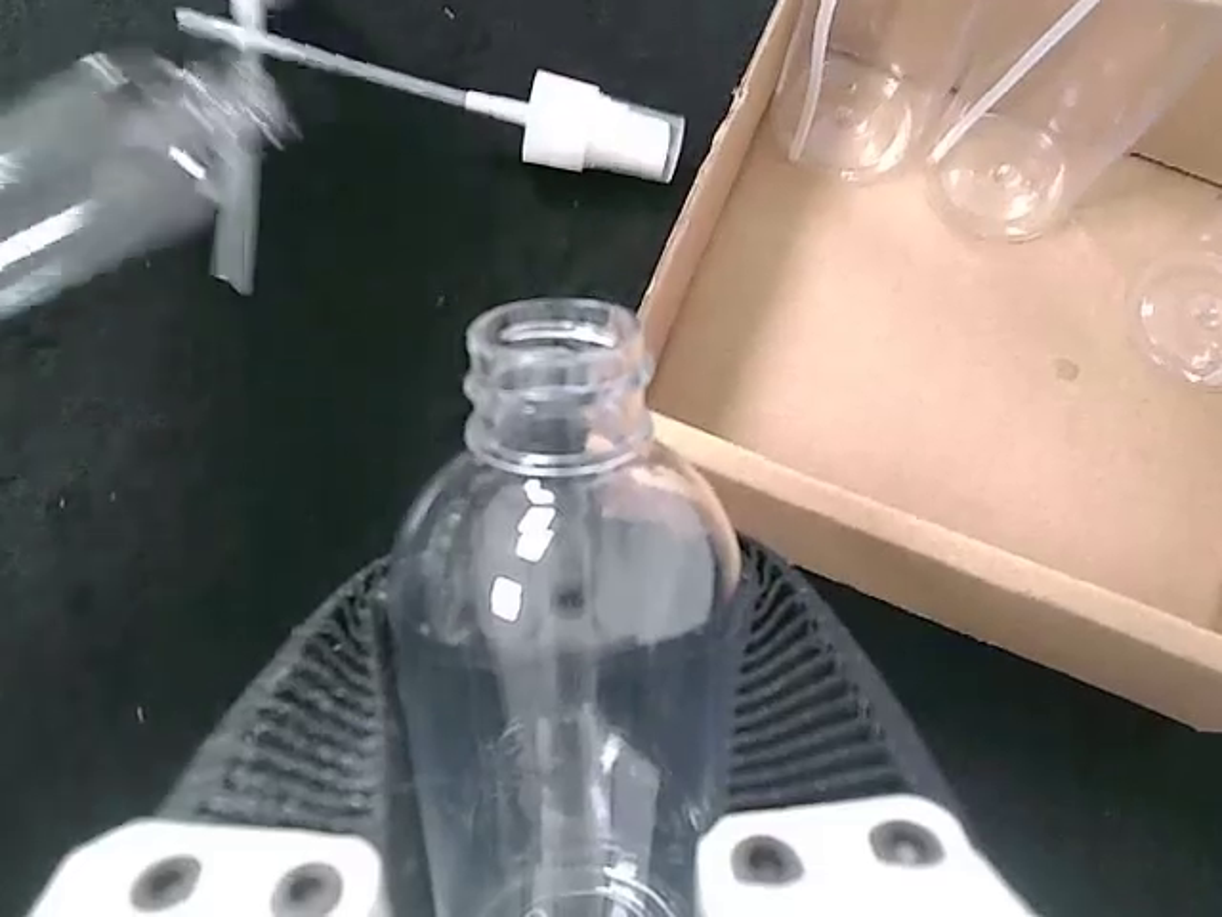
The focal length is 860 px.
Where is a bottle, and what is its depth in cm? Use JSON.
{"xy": [604, 619], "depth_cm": 10.1}
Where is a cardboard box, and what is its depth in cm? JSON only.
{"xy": [913, 405], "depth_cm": 22.1}
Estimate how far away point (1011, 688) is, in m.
0.20
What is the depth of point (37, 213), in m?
0.24
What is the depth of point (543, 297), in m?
0.23
